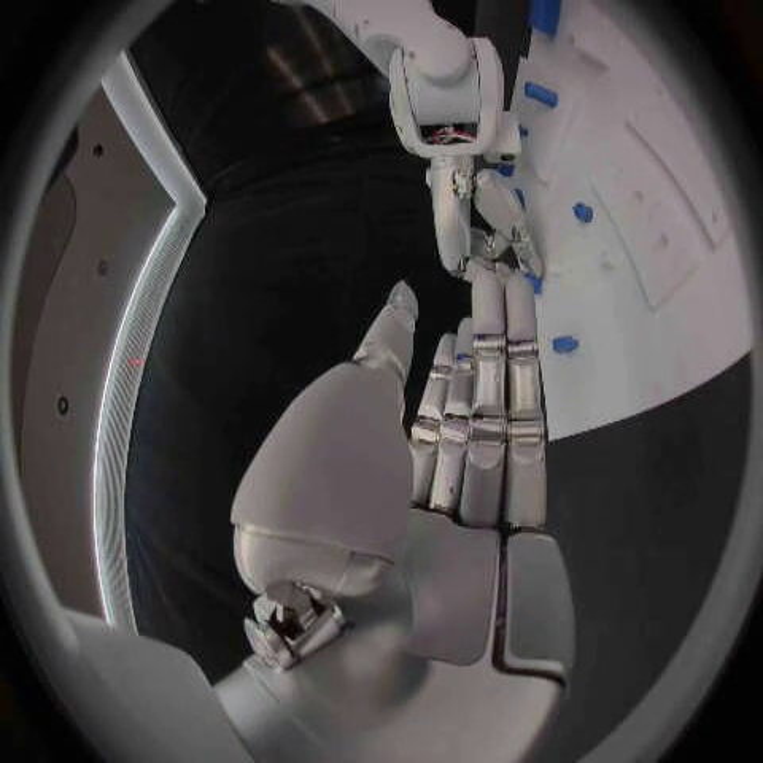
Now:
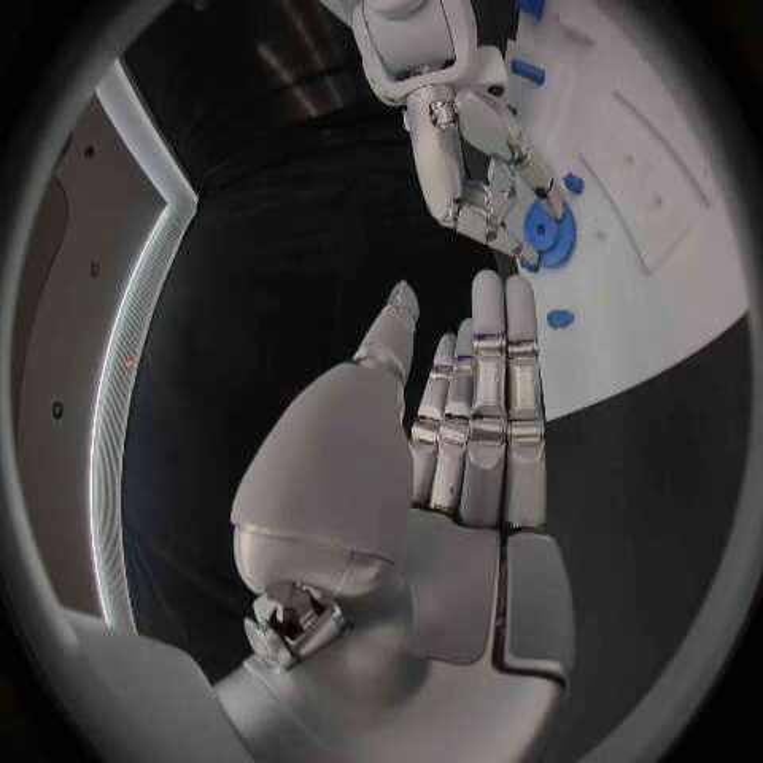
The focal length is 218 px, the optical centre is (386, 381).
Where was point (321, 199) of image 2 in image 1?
[330, 205]
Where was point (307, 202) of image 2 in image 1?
[316, 208]
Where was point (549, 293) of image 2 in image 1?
[553, 319]
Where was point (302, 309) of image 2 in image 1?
[310, 315]
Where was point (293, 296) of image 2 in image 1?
[300, 302]
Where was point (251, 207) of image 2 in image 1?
[260, 211]
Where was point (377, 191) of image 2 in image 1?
[385, 199]
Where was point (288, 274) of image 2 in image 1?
[296, 279]
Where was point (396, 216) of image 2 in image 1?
[404, 225]
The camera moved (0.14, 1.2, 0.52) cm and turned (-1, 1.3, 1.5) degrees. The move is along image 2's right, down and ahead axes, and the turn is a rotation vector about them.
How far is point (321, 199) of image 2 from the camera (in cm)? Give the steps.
Match in image 1: (330, 205)
Lens distortion: too large to triangulate
Estimated depth ≈ 100.0 cm
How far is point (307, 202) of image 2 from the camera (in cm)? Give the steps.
Match in image 1: (316, 208)
Lens distortion: too large to triangulate
Estimated depth ≈ 99.7 cm
